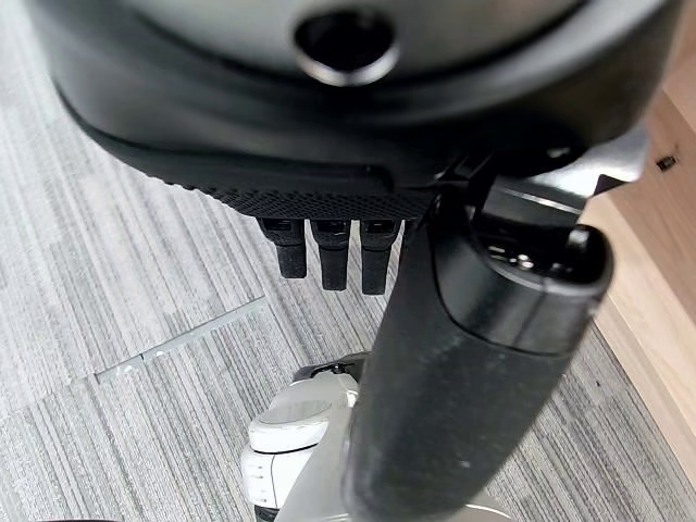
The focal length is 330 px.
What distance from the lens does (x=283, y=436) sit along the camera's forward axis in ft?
0.937

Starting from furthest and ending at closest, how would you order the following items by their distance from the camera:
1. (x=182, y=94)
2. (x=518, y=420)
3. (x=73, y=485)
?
(x=73, y=485) → (x=518, y=420) → (x=182, y=94)

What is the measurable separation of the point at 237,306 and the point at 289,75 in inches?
19.25

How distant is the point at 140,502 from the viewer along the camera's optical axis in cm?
44.4

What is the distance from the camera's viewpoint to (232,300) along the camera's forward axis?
494mm

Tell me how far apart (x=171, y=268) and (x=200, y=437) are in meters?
0.248

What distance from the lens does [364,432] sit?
83 millimetres

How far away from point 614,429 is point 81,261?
0.819 metres

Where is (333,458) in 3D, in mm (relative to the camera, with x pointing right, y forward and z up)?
(-19, 198, -110)

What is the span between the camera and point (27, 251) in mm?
493

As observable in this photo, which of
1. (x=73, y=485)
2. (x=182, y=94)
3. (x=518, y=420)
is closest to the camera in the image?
(x=182, y=94)

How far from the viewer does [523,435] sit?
7.3 cm

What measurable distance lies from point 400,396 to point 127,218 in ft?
1.922

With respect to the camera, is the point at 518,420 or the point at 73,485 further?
the point at 73,485

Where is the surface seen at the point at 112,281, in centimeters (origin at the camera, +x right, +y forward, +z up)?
(-37.4, 49.2, -1.0)

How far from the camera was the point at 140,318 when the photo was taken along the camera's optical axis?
0.485 metres

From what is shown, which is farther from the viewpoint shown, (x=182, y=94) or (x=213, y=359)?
(x=213, y=359)

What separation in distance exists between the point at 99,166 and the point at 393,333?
64.4 centimetres

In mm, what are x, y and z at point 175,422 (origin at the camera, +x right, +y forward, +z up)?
(-264, 464, -207)

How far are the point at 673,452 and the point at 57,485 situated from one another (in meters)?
0.861

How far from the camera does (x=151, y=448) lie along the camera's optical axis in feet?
1.499

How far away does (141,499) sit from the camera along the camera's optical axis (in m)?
0.445
